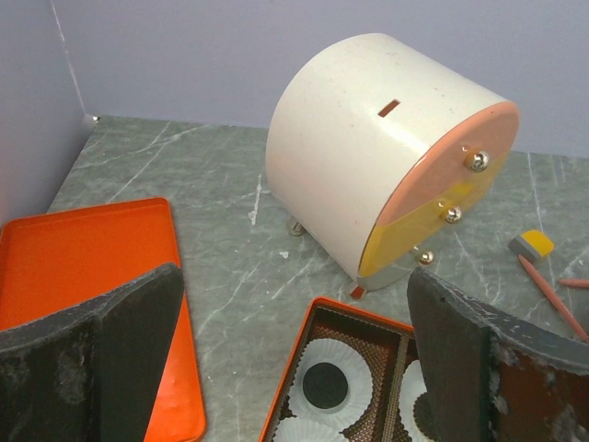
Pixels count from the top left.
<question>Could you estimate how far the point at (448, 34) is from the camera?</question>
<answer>about 0.585 m</answer>
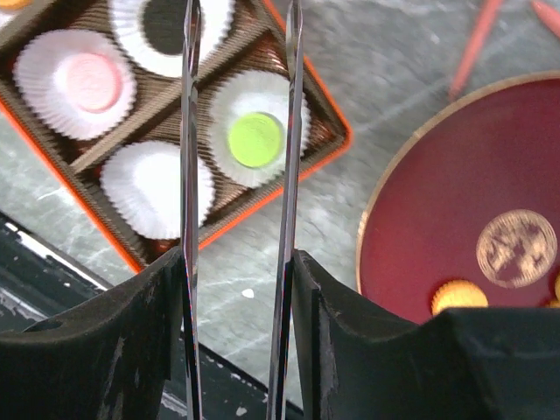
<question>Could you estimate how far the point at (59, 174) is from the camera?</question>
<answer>about 0.275 m</answer>
